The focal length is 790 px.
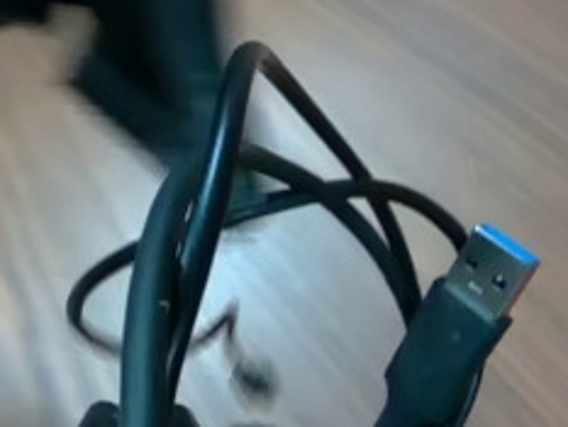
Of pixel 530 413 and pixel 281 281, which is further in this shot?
pixel 281 281

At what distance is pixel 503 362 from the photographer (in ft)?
1.770

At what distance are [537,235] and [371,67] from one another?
0.194 metres

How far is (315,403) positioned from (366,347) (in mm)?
51

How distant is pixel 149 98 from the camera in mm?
182

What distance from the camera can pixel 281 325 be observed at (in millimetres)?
561

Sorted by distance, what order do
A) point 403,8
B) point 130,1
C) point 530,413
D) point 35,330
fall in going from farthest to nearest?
point 403,8 > point 35,330 > point 530,413 > point 130,1

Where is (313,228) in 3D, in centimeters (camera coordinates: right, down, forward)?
(1.9, 1.0, 60.0)

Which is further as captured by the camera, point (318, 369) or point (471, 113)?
point (471, 113)

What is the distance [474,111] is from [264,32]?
0.194 m

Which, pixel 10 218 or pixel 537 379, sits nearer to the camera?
pixel 537 379

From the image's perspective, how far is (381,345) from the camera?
0.549 metres

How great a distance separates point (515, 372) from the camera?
53.5 centimetres

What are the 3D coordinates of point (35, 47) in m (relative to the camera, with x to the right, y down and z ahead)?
(-0.240, -0.160, 0.729)

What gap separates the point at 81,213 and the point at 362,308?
0.754ft

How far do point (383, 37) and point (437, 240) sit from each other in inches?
8.01

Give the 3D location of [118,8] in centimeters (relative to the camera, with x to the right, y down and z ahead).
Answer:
(-3.9, -4.8, 17.9)

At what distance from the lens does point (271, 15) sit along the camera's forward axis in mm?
723

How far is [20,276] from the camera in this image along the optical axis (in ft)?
1.949

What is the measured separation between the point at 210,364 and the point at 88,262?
12.8 centimetres

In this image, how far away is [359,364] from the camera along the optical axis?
0.543 metres

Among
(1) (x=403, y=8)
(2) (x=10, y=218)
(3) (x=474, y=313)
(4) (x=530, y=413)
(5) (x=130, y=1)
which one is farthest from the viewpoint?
(1) (x=403, y=8)

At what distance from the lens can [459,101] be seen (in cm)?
65.4
